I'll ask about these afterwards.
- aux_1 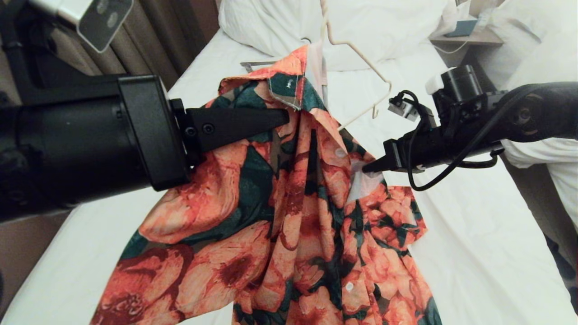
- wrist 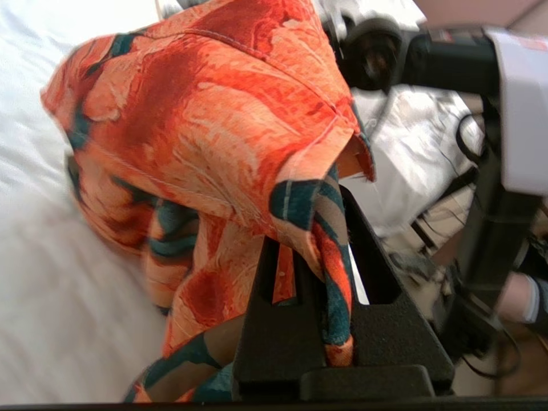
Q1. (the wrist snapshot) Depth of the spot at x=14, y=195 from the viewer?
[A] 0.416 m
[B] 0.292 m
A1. [A]

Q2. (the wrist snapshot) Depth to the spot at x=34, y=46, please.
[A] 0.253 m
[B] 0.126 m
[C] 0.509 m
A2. [C]

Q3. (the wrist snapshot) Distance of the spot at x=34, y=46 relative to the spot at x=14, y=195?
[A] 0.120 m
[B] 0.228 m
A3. [B]

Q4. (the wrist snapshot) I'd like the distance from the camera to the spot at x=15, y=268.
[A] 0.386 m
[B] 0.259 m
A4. [A]

